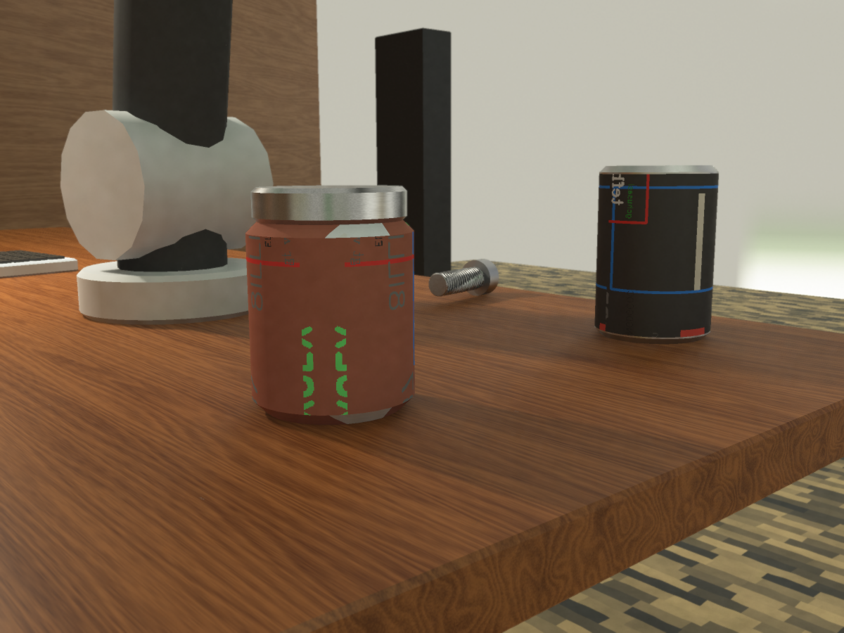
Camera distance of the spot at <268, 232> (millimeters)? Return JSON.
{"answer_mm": 357}

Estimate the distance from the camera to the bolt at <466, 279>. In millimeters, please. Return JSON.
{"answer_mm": 710}

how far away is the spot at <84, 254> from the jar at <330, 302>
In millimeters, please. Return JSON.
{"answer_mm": 869}

